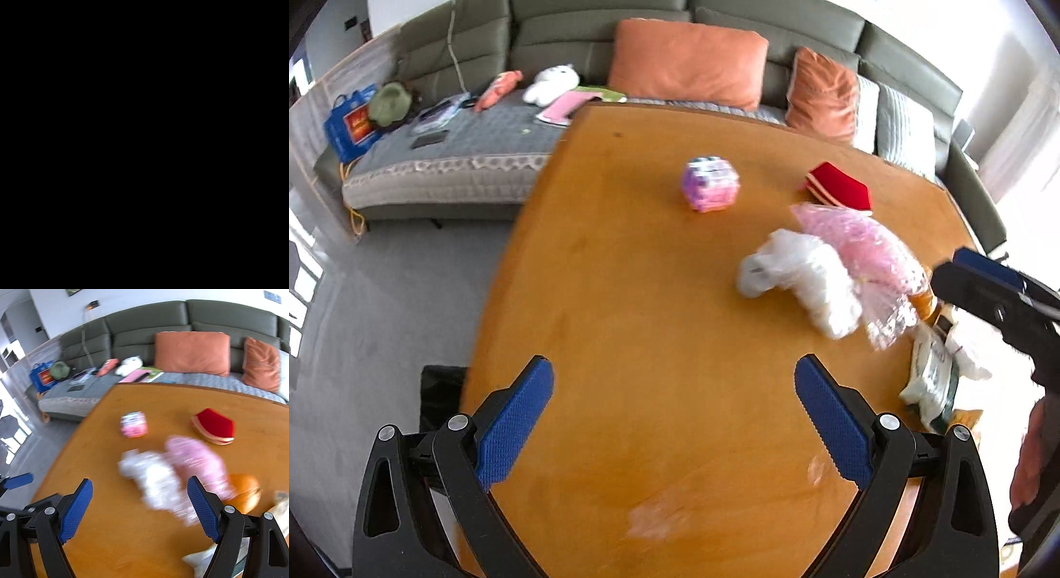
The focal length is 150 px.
Q1. what is distance between the blurred white bag @ <153, 477> and the spot at pixel <133, 386>
Options: 16.1 cm | 34.9 cm | 75.7 cm
A1. 34.9 cm

Q2. Range to the spot at pixel <204, 428>?
Options: 27.1 cm | 16.2 cm | 5.8 cm | 9.7 cm
A2. 27.1 cm

Q3. Which is nearer to the camera, would you say: the spot at pixel <12, 418> or the blurred white bag @ <153, 477>?
Options: the spot at pixel <12, 418> | the blurred white bag @ <153, 477>
A3. the blurred white bag @ <153, 477>

